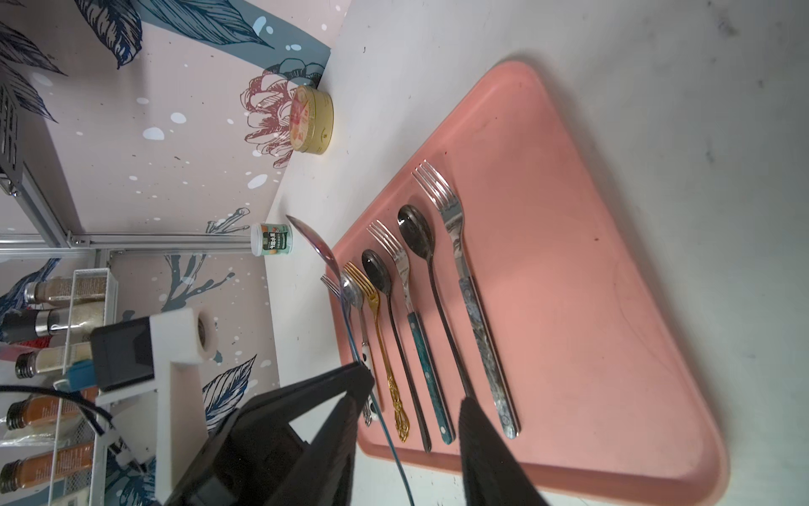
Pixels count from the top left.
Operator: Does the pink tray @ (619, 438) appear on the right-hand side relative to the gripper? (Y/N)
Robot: Y
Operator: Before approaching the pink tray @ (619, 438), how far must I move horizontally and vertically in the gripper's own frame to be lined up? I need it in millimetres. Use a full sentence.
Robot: To center the pink tray @ (619, 438) on the tool axis, the gripper moves 124 mm right and 77 mm down.
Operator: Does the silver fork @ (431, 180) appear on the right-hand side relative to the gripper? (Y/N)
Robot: Y
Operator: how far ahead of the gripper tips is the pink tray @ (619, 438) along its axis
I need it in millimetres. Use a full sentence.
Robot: The axial distance from the jaws to the pink tray @ (619, 438) is 40 mm.
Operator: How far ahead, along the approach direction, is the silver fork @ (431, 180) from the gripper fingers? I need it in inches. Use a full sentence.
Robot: The remaining forward travel before the fingers are even with the silver fork @ (431, 180) is 8.6 in.
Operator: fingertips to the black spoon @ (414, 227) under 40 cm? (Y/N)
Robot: Y
